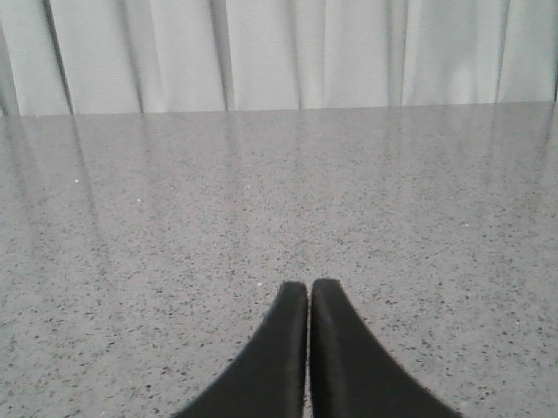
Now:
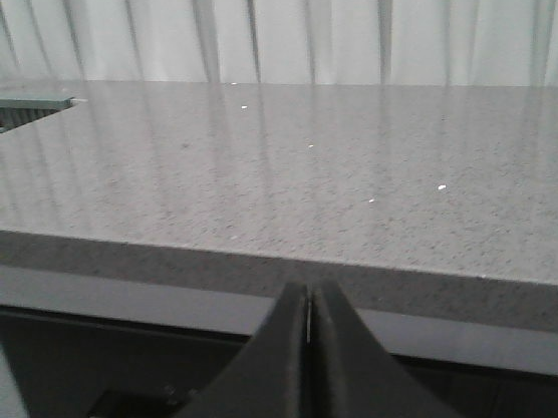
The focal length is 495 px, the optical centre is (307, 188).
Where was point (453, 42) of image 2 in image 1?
[299, 60]
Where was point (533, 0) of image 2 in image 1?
[381, 11]
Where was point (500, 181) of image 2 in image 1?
[340, 263]
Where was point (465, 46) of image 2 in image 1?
[313, 64]
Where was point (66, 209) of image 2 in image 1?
out of view
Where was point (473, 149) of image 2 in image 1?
[313, 207]
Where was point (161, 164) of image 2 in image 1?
out of view
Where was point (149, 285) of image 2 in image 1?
out of view
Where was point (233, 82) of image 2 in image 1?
[33, 115]
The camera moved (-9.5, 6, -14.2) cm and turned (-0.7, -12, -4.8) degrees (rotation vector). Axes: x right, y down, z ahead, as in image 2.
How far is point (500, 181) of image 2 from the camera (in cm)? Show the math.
In image 1: (340, 263)
Lens distortion: small
With the camera's turn undone = (340, 263) rotated by (0.7, 12, 4.8) degrees = (440, 266)
Parallax in y = 266 - 181 = 85 px
Pixels from centre = 266 - 188 = 78 px
Depth = (focal length * move down - pixels from centre * move ahead) / parallax = (495 * 6 - 78 * (-14.2)) / 85 = (2970 - (-1107.6)) / 85 = 4077.6 / 85 = 48.0 cm
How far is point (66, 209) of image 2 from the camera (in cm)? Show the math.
In image 1: out of view, so can't triangulate
Depth ~ 46.6 cm
